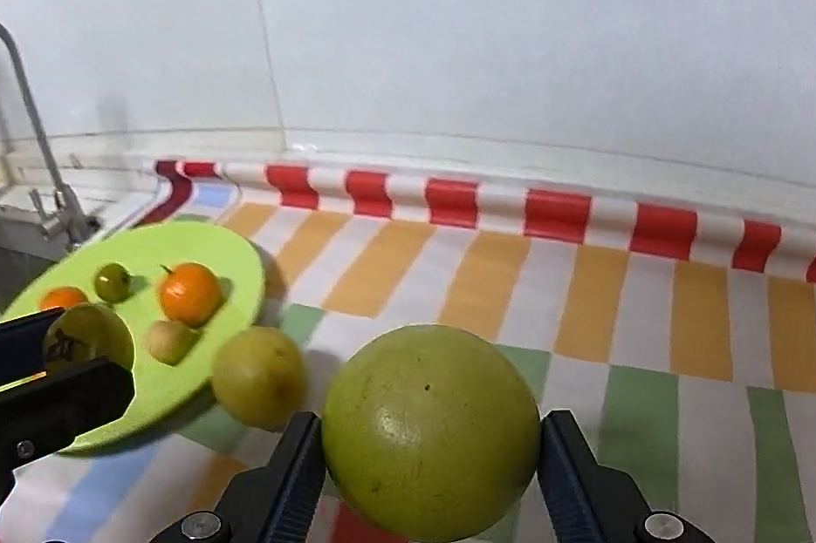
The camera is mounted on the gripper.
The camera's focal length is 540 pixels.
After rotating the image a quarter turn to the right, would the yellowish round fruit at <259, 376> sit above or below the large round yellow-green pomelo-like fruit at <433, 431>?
Above.
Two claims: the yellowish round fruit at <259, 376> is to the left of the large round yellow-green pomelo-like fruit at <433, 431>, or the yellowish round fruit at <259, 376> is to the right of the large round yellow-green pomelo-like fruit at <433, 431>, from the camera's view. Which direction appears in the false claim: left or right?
Right.
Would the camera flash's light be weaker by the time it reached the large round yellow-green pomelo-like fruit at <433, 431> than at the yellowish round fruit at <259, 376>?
No.
